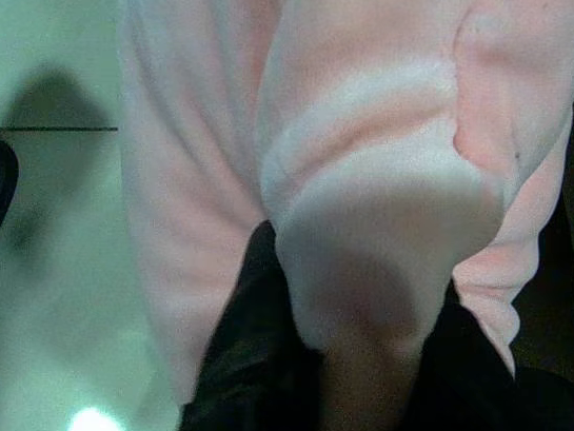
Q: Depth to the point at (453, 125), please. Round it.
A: 6 centimetres
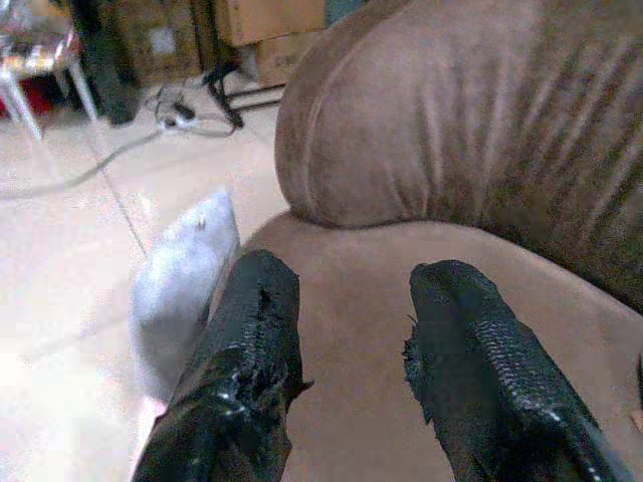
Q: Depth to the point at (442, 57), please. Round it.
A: 52 centimetres
